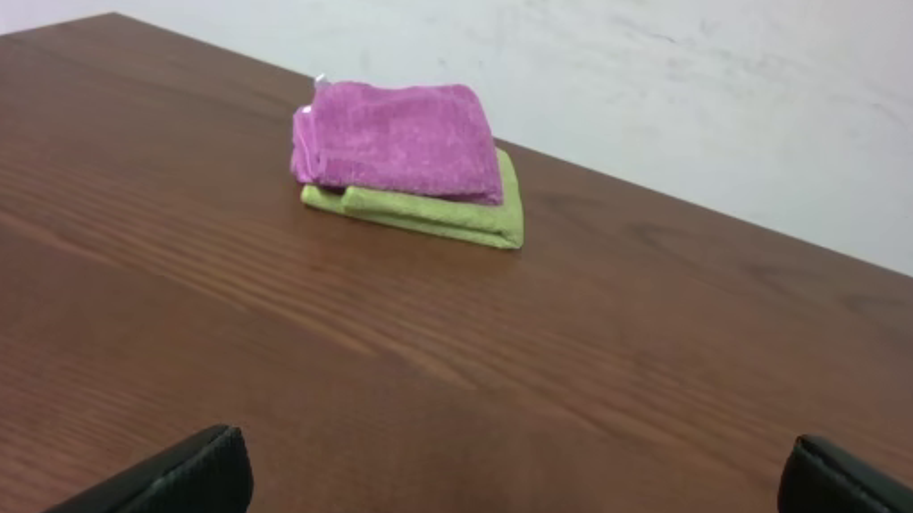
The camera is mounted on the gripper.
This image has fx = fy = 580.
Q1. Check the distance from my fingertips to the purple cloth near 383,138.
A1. 37.8 centimeters.

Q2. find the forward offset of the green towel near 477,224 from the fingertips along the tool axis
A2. 33.5 centimeters.

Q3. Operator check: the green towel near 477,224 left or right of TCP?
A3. Left.

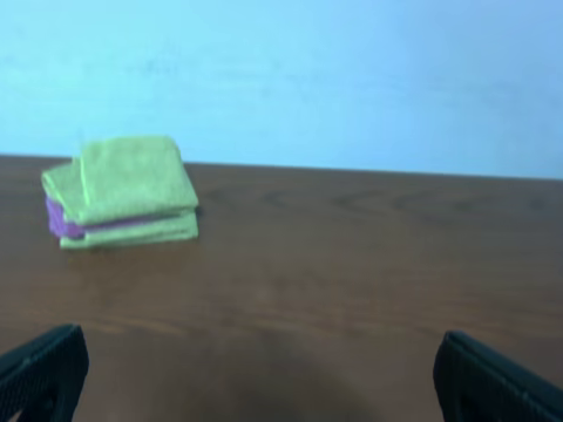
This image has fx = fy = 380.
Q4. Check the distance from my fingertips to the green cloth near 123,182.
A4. 41.7 centimeters.

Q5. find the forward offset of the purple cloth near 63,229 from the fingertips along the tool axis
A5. 31.9 centimeters.

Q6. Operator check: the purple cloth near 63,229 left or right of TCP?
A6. Left.

